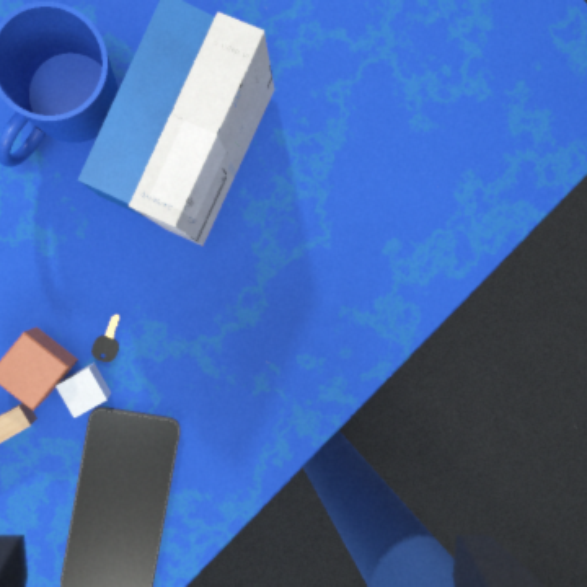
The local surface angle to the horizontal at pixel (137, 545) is 0 degrees.
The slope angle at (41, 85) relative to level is 1 degree.
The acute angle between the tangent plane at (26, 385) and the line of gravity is 90 degrees.
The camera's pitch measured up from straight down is 9 degrees.
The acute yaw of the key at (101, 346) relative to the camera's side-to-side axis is 70 degrees.
